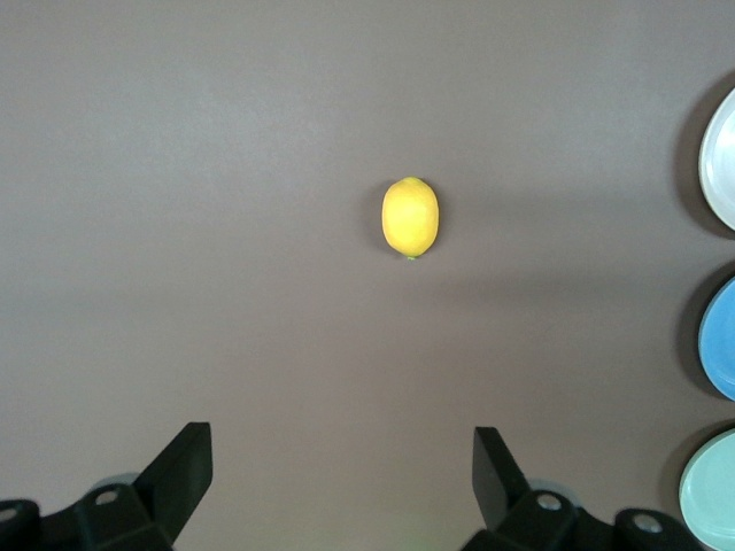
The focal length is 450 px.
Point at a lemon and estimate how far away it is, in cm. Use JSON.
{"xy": [409, 201], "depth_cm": 46.6}
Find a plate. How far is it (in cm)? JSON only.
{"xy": [708, 481], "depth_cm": 58.7}
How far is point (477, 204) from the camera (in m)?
0.522
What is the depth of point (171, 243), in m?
0.543
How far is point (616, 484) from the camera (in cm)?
60.7
